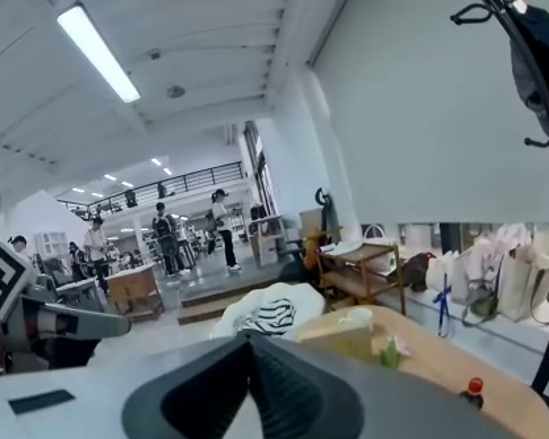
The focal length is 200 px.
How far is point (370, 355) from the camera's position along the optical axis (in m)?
0.535

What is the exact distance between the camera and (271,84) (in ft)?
8.173

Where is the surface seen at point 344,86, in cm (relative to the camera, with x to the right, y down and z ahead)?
(63.5, -119.7, 160.2)

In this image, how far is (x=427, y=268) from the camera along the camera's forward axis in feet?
3.456

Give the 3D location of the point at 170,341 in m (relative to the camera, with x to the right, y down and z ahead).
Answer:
(-1.090, 1.283, 1.704)

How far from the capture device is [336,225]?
1945mm

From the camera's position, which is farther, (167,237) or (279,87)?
(167,237)

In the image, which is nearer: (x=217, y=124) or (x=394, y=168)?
(x=394, y=168)

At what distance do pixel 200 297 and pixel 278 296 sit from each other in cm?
142.3

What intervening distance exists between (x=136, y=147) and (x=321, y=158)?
267.0cm

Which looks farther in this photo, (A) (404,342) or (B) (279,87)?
(B) (279,87)

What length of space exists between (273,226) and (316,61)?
8.012 ft

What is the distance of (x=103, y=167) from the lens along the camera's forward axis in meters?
2.673

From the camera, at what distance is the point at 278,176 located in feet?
11.820

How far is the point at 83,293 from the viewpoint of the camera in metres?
2.244

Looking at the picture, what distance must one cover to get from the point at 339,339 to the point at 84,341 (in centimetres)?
62.8

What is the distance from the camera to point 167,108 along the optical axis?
2.453m

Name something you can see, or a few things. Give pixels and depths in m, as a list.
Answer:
- book (349, 330): 0.546 m
- sofa (270, 312): 1.432 m
